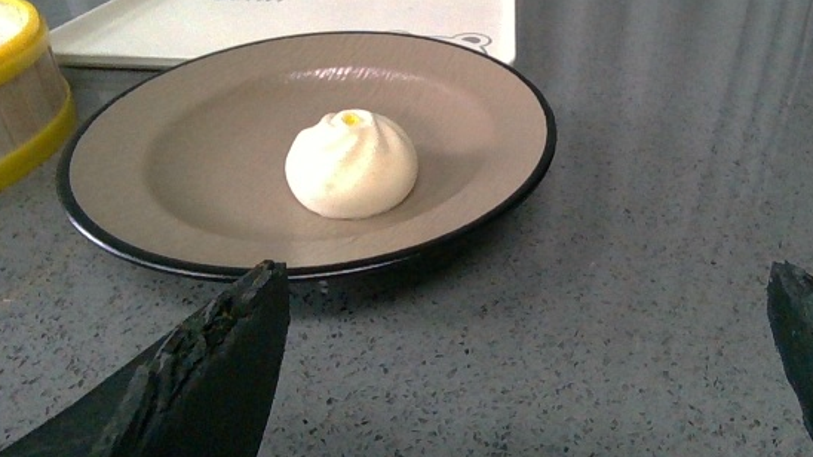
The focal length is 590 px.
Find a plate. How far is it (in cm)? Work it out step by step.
Location: (172, 186)
Edge pixels: (57, 188), (555, 125)
Size in the image = √((555 - 57)² + (188 - 125)²) = 502 px
Actual size ≈ 21.0 cm
Distance = focal length · actual size / size in the image = 590 · 21.0 / 502 = 24.7 cm
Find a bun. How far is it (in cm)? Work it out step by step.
Location: (352, 163)
Edge pixels: (285, 164), (417, 164)
Size in the image = 417 - 285 = 132 px
Actual size ≈ 5.8 cm
Distance = focal length · actual size / size in the image = 590 · 5.8 / 132 = 25.9 cm
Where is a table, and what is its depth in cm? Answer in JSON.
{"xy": [705, 156], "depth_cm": 35.6}
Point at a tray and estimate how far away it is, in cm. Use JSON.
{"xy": [291, 6], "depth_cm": 59.8}
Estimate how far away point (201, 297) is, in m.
0.25
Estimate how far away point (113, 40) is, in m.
0.51
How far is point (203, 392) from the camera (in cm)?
7.3
